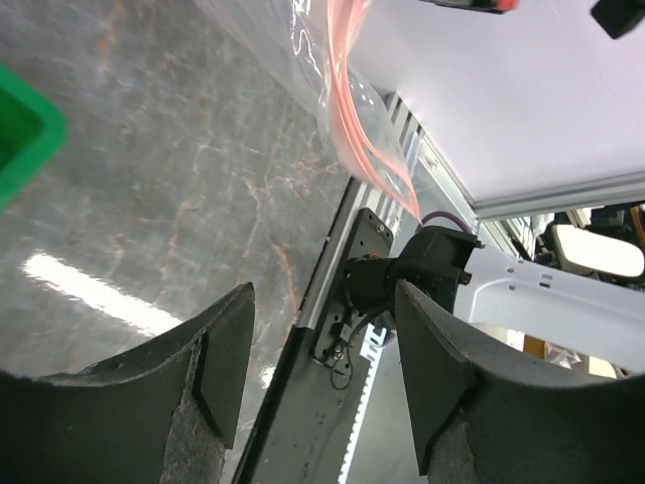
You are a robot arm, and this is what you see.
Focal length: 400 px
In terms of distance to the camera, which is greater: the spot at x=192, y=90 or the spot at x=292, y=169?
the spot at x=292, y=169
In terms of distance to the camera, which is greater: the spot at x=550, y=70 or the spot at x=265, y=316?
the spot at x=550, y=70
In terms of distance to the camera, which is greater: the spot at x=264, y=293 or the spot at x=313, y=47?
the spot at x=264, y=293
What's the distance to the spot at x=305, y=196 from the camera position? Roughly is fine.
approximately 17 inches
